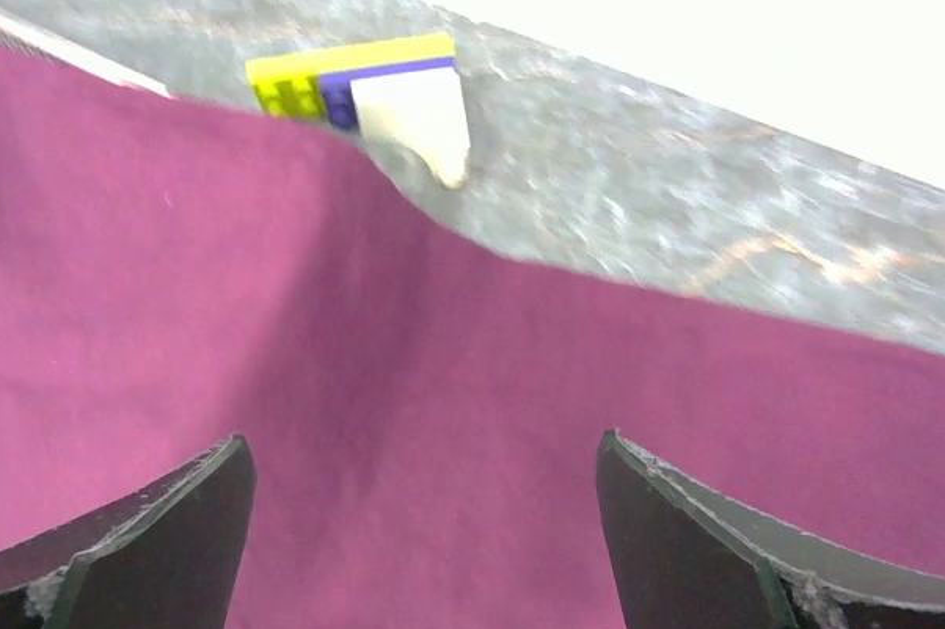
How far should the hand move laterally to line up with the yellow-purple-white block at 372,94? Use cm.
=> left 2.5 centimetres
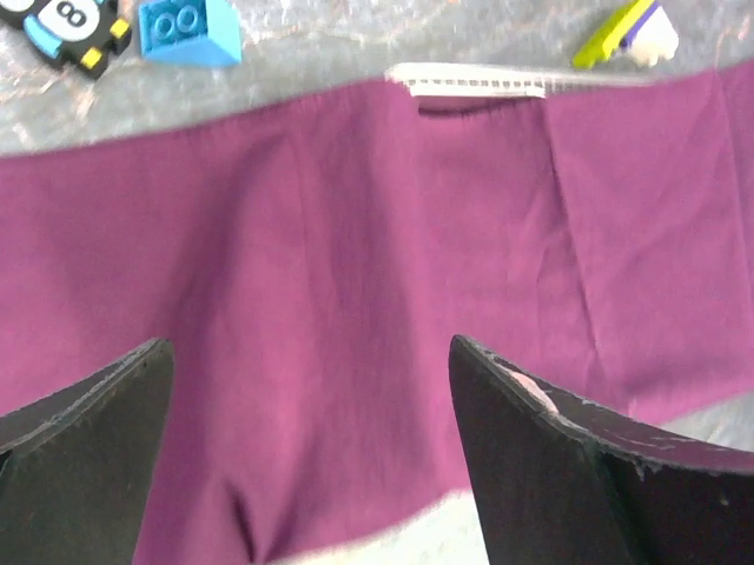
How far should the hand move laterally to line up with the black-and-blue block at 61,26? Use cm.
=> left 13.5 centimetres
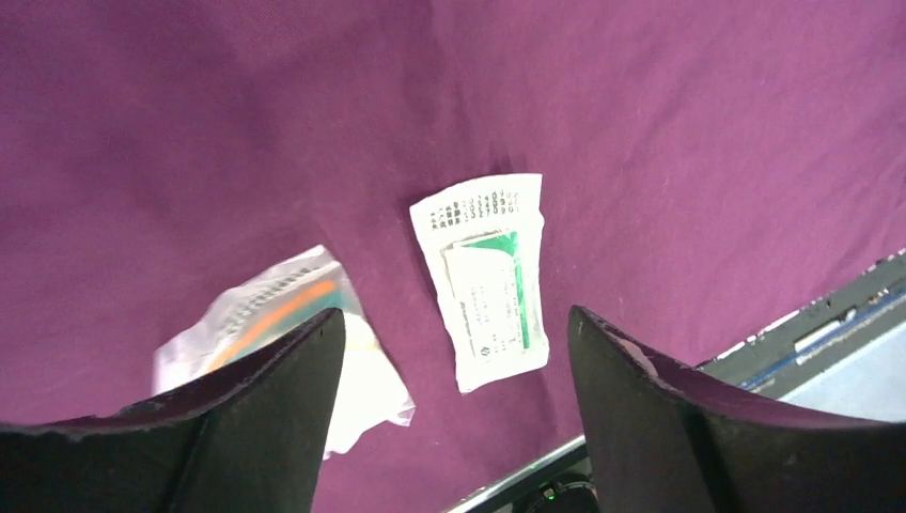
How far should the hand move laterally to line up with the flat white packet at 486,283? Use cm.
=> right 1.5 centimetres
